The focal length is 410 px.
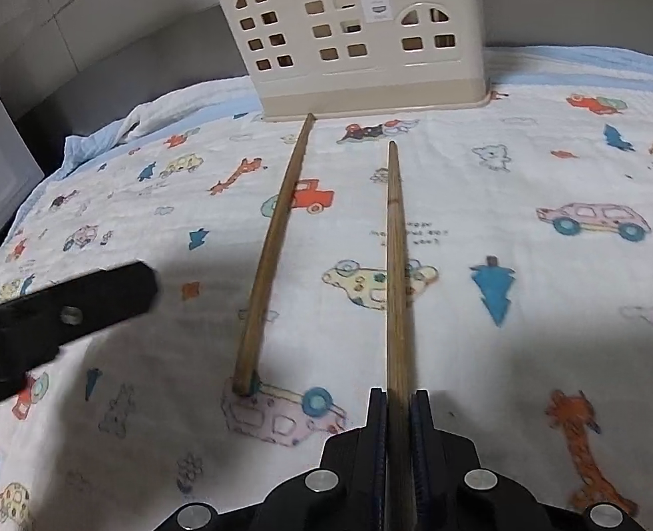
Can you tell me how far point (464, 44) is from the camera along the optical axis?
238 mm

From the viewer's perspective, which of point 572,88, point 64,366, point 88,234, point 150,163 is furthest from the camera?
point 150,163

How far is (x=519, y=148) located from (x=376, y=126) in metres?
0.10

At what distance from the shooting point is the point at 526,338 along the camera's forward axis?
0.440 feet

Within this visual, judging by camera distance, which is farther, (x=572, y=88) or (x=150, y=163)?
(x=150, y=163)

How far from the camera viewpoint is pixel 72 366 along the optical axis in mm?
204

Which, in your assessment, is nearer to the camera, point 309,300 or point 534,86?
point 309,300

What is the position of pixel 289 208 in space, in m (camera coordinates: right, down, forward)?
(-0.022, -0.033, 0.237)

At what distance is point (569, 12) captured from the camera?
0.28m

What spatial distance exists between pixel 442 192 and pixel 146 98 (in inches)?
16.57

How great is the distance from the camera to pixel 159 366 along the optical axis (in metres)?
0.18

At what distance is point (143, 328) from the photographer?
0.20m

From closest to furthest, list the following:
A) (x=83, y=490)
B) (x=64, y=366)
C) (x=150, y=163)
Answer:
(x=83, y=490)
(x=64, y=366)
(x=150, y=163)

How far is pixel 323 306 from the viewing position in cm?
17.6

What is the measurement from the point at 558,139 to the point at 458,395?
0.18 meters

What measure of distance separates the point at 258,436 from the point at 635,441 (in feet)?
0.43

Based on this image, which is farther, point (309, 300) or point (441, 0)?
point (441, 0)

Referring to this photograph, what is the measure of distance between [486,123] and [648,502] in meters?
0.24

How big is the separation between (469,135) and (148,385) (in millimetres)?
231

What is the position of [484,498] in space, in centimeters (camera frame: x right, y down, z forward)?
(2.9, 4.5, 6.6)

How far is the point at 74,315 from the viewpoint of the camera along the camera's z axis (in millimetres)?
108

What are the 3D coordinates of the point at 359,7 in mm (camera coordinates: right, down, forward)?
(15, -175, 238)

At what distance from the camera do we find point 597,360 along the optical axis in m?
0.12
